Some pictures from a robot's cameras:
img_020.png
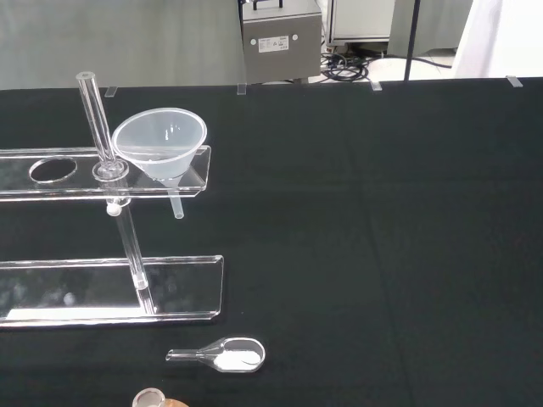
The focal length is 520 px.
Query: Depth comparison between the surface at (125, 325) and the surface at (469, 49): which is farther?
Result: That's the surface at (469, 49).
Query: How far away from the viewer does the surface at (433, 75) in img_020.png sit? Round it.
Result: The camera is 233cm from the surface at (433, 75) in img_020.png.
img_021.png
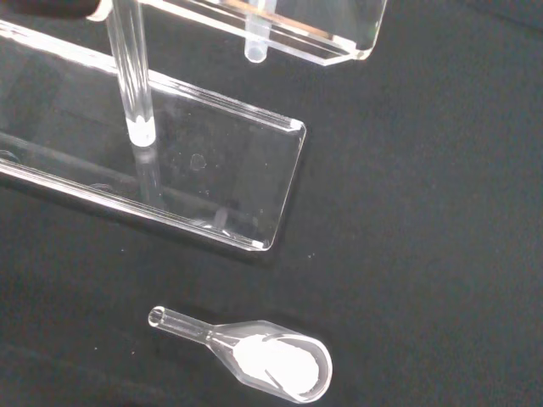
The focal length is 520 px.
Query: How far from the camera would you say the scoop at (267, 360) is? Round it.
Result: Looks like 29cm.
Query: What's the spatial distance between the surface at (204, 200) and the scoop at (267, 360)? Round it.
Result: roughly 11cm
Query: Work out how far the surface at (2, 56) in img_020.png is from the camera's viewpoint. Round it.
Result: It's roughly 111cm from the lens.
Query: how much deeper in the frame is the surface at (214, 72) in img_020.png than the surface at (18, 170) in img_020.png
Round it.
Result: Just about 78cm.
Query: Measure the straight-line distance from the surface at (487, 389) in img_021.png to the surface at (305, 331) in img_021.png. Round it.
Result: Around 12cm.
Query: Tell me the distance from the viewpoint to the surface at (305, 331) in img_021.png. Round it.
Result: I'd estimate 31cm.
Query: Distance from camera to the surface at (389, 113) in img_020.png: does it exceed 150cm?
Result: No
